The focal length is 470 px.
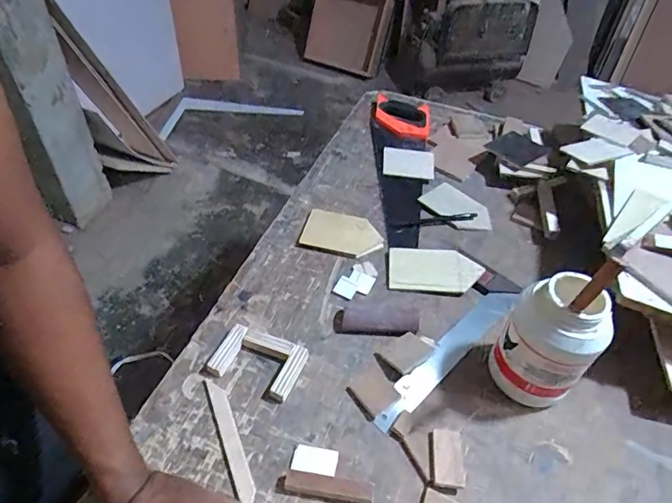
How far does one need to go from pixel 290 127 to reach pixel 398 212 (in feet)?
5.158

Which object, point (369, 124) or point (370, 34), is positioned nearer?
point (369, 124)

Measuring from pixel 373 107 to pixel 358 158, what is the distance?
0.624 ft

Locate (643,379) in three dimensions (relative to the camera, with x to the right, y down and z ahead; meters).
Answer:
(0.367, 0.152, 0.563)

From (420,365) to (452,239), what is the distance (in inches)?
10.18

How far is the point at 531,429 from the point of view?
1.783 feet

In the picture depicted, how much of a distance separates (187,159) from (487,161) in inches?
60.55

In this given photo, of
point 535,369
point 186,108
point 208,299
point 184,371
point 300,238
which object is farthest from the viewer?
point 186,108

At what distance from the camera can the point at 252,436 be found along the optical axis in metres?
0.525

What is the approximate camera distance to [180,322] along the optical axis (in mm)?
1594

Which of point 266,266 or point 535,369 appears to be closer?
point 535,369

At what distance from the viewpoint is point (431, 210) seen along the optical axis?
2.615 ft

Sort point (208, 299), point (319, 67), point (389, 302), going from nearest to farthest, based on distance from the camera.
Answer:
point (389, 302)
point (208, 299)
point (319, 67)

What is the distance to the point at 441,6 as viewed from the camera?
2229mm

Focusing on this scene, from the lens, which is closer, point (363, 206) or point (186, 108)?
point (363, 206)

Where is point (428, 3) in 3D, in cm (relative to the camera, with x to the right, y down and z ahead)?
(43.8, -117.0, 222.6)

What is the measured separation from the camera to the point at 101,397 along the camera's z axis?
1.352ft

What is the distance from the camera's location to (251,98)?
95.42 inches

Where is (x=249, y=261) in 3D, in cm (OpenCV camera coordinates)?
(-13.0, 1.6, 70.9)

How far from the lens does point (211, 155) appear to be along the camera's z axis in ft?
7.014

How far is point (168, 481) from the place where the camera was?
45.5 cm

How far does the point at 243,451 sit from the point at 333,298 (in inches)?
9.13

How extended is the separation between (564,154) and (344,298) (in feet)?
1.482
